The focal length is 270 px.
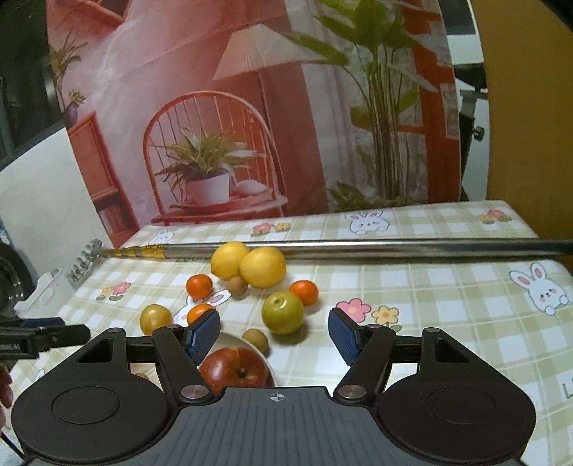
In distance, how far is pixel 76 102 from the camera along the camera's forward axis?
627 millimetres

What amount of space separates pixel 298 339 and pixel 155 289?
0.273 m

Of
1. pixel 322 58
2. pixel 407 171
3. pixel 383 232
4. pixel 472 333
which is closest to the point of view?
pixel 472 333

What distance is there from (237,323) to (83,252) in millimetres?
668

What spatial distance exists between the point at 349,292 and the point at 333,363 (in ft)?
0.342

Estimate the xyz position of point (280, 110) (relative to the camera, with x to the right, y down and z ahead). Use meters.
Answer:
(0.014, -0.347, 0.598)

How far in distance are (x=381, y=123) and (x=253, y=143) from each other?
33.0 centimetres

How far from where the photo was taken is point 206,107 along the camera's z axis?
2.031 ft

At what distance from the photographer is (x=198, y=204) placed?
2.593 feet

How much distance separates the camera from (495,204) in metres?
0.402

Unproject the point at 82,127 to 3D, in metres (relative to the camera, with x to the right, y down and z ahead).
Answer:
(-0.667, -0.429, 0.678)

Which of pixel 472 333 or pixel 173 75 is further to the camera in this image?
pixel 173 75

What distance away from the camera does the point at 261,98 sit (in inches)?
23.14

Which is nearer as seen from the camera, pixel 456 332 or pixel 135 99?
pixel 456 332

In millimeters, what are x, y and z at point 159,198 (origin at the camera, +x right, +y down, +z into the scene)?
(-373, -171, 801)

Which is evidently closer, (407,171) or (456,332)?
(456,332)

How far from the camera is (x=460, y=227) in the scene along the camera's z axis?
37.3cm

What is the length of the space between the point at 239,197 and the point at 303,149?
23.1 centimetres

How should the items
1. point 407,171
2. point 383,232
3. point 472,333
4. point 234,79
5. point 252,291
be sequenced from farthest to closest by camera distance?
point 407,171
point 234,79
point 383,232
point 252,291
point 472,333

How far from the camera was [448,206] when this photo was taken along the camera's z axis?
441 mm

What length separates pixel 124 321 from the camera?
1.202 ft

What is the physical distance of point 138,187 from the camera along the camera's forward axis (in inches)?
30.96

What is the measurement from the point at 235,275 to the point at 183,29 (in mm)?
652
